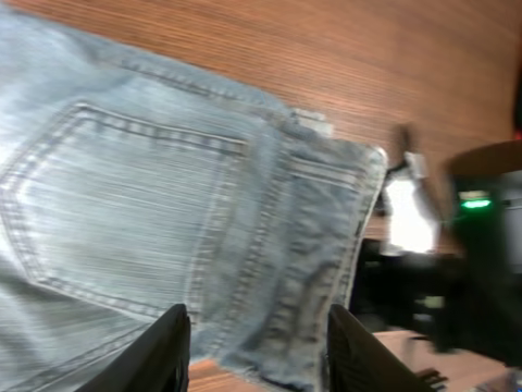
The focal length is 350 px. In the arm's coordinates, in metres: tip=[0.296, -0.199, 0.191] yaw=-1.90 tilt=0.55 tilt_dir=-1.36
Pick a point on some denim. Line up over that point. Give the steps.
Denim: pixel (150, 195)
Going straight down, the gripper lands at: (140, 198)
Error right in the picture ≈ 0.008 m
Error up in the picture ≈ 0.002 m
Picture right, in the arm's axes = (cos(yaw), sin(yaw)) = (cos(-1.90), sin(-1.90)) = (-0.323, -0.946)
Picture up, in the arm's axes = (-sin(yaw), cos(yaw)) = (0.946, -0.323)
Move = error right × picture right + error up × picture up = 0.008 × (-0.323, -0.946) + 0.002 × (0.946, -0.323) = (-0.001, -0.008) m
Target = tip + move = (0.296, -0.199) + (-0.001, -0.008) = (0.295, -0.207) m
Length of the move = √((-0.001)² + (-0.008)²) = 0.008 m
Lined up already (within 0.02 m)? 0.008 < 0.02, so yes
